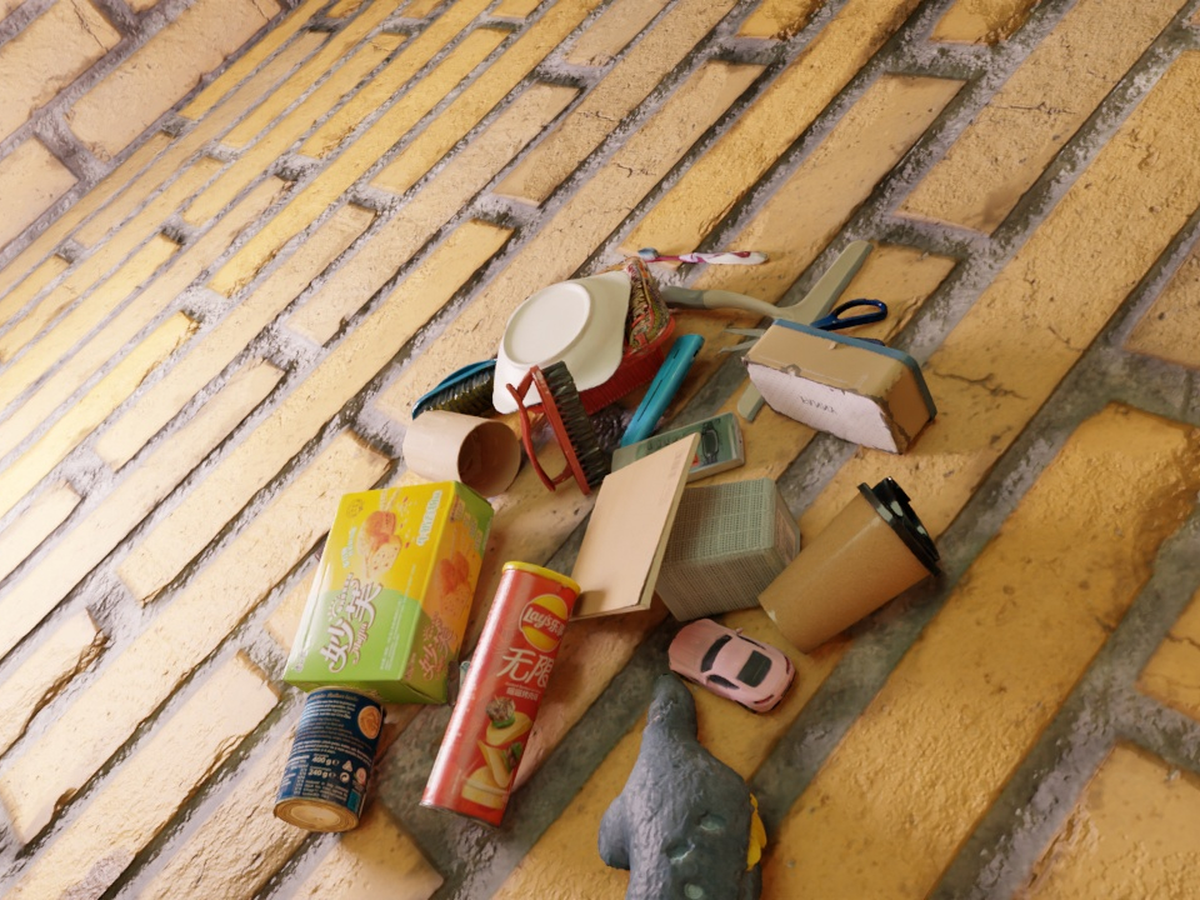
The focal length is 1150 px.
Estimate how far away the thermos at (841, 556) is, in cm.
90.6
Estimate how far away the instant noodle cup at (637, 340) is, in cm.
124.8
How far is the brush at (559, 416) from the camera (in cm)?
113.4
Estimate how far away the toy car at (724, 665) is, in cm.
93.1
